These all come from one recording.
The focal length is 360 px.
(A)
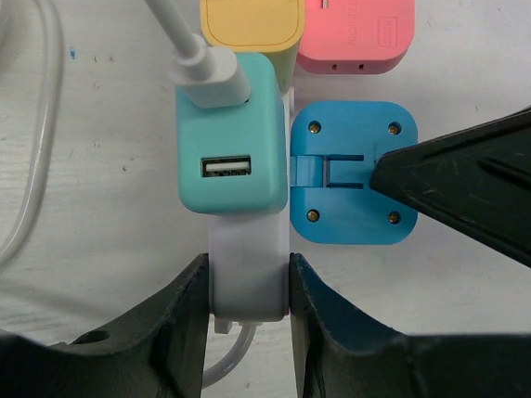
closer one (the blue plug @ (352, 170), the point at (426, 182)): point at (426, 182)
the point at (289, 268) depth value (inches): 5.2
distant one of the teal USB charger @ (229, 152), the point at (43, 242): point at (43, 242)
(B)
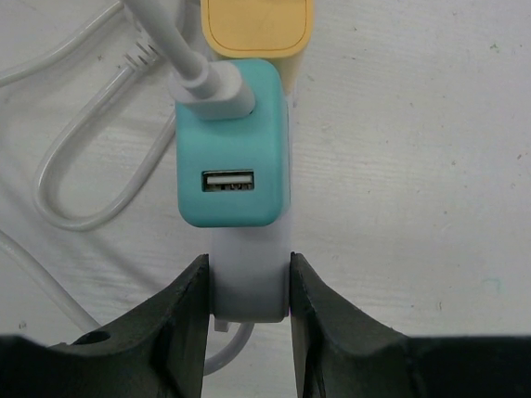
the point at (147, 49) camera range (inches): 8.0
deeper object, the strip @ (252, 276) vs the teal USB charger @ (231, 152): strip
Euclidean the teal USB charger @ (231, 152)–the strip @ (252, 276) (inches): 1.9
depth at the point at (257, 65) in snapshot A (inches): 4.2
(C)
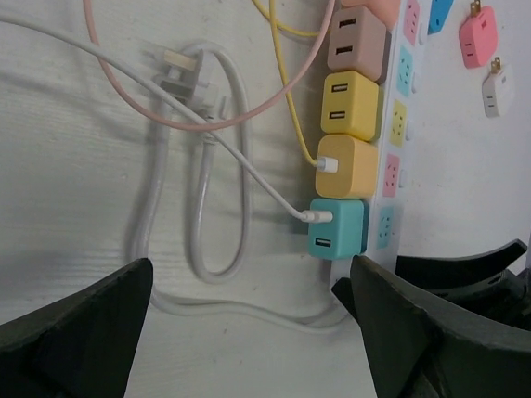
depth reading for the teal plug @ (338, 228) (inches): 9.4
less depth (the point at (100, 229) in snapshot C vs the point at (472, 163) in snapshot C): point at (100, 229) in snapshot C
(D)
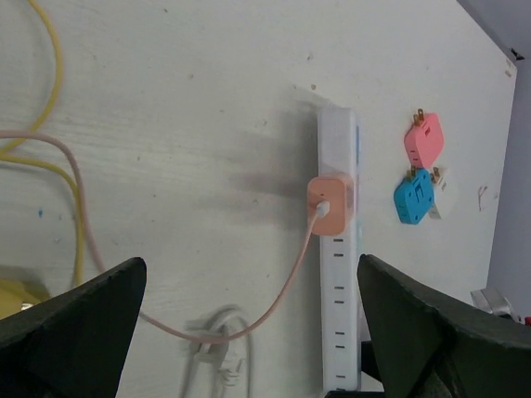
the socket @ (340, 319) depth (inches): 12.1
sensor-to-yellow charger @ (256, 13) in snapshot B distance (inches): 4.5
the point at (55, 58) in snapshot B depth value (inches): 8.0
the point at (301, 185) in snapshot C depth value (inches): 11.1
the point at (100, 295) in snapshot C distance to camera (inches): 4.1
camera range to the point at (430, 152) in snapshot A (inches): 4.8
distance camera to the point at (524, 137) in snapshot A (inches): 4.3
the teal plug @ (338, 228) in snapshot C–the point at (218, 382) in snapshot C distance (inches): 5.4
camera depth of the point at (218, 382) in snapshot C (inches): 10.0
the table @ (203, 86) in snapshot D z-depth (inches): 10.7
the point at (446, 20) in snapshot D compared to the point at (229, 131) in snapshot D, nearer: point at (229, 131) in snapshot D
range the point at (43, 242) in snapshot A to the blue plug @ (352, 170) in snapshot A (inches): 5.9
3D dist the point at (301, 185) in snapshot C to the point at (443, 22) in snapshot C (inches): 9.4
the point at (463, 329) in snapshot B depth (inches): 8.6
